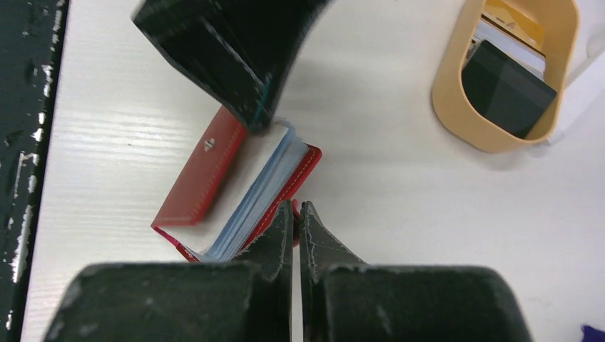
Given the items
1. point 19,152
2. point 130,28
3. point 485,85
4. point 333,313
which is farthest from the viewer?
point 485,85

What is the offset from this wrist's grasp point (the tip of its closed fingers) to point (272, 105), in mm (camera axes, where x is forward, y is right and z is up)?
(9, -13, 51)

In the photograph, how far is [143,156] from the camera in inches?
8.71

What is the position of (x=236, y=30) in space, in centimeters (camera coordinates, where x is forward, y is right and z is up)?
(12.6, -2.6, 5.8)

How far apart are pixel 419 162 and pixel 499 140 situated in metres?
0.068

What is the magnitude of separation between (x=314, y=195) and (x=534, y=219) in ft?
0.708

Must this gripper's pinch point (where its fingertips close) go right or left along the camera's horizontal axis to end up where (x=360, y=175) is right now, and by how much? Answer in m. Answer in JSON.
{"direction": "right", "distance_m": 0.051}

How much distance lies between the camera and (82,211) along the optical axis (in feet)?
0.673

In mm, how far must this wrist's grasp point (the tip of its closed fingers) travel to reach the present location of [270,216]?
31

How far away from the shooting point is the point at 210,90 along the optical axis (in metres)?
0.145

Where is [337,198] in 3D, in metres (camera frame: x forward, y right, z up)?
(0.248, 0.030, -0.021)

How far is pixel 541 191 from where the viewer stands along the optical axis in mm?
297

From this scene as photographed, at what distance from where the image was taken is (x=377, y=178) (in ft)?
0.851

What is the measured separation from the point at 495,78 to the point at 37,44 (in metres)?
0.359

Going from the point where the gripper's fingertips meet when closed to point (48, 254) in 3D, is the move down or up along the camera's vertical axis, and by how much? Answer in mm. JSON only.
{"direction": "down", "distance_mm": 36}

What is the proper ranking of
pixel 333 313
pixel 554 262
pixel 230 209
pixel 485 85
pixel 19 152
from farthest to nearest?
pixel 554 262, pixel 485 85, pixel 19 152, pixel 230 209, pixel 333 313

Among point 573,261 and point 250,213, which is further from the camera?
point 573,261

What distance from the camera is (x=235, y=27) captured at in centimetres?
12.5

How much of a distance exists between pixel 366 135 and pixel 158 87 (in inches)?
6.74

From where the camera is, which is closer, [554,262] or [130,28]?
[130,28]

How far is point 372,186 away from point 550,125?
16.1 cm

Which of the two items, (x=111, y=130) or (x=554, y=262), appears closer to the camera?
(x=111, y=130)

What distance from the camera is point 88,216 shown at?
206 mm

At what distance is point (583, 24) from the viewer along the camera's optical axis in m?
0.361

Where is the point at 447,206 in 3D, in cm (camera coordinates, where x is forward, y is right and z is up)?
(26.9, 12.9, -3.0)

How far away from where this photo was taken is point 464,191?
27.7 centimetres

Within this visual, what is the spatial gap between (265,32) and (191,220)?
3.77 inches
